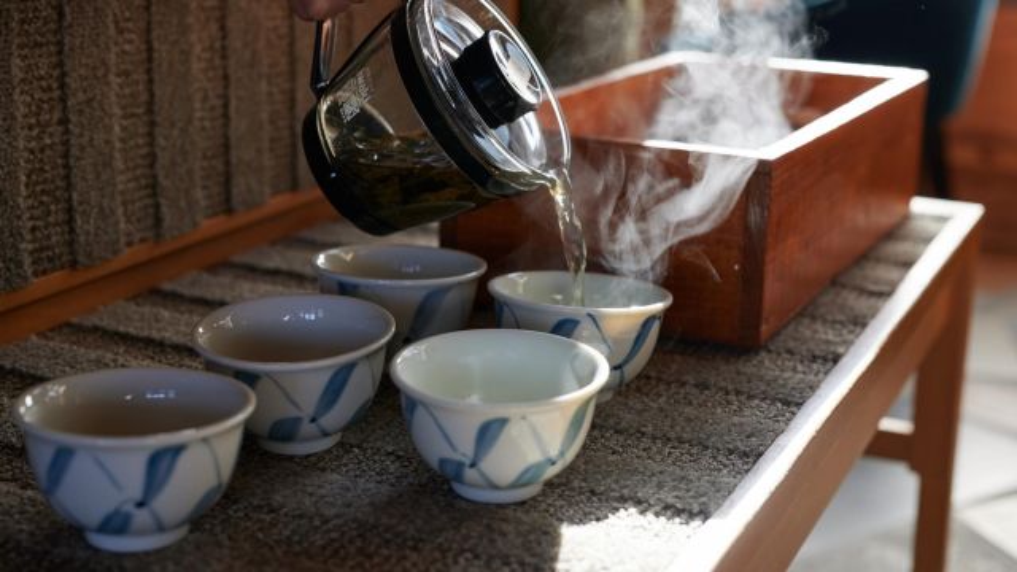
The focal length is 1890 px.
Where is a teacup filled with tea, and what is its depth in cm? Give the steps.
Pixel: (299, 363)
Edges: (194, 342), (380, 380)
Span in pixels = √((380 - 194)² + (380 - 342)²) = 190 px
Physical span ≈ 8.4 cm
Depth = focal length × physical span / span in pixels = 1890 × 8.4 / 190 = 83.6 cm
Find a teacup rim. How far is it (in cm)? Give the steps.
Pixel: (145, 437)
Edges: (11, 415), (253, 409)
Span in pixels = √((253 - 11)² + (415 - 409)²) = 242 px
Physical span ≈ 9.2 cm
Depth = focal length × physical span / span in pixels = 1890 × 9.2 / 242 = 71.9 cm
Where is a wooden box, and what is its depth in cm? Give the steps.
Pixel: (771, 210)
Edges: (442, 239), (919, 162)
Span in pixels = √((919 - 442)² + (239 - 162)²) = 483 px
Physical span ≈ 27.0 cm
Depth = focal length × physical span / span in pixels = 1890 × 27.0 / 483 = 105.7 cm
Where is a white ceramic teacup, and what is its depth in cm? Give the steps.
Pixel: (132, 448)
Edges: (30, 461), (240, 439)
Span in pixels = √((240 - 30)² + (461 - 439)²) = 211 px
Physical span ≈ 8.2 cm
Depth = focal length × physical span / span in pixels = 1890 × 8.2 / 211 = 73.5 cm
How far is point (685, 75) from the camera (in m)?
1.309
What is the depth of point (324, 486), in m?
0.807
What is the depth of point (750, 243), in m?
0.990
